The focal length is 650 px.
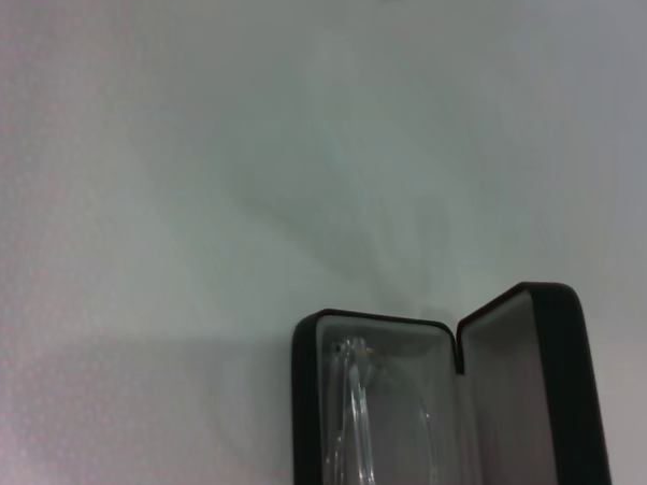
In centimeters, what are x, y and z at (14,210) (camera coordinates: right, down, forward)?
(-8.6, -0.9, 18.4)

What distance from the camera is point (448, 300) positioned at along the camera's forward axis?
0.814 ft

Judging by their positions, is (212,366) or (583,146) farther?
(583,146)

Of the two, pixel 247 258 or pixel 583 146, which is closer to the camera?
pixel 247 258

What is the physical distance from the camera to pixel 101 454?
17.7 centimetres

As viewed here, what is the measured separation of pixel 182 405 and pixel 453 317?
4.24 inches

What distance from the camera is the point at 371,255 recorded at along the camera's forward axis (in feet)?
0.776

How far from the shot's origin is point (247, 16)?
24.0 centimetres

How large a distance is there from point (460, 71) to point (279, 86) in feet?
0.313

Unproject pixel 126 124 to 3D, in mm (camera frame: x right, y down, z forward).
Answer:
(-62, -37, 206)

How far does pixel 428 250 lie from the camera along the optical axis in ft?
0.821

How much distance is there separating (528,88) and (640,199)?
0.082 meters

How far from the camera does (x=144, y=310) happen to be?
19.3 centimetres

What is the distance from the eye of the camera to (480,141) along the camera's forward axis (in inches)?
11.17

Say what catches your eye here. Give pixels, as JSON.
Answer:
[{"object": "open case", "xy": [522, 382]}, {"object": "clear glasses", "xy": [358, 428]}]

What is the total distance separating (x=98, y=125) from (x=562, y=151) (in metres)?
0.213

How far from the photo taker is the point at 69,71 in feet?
0.663

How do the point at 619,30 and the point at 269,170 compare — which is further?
the point at 619,30
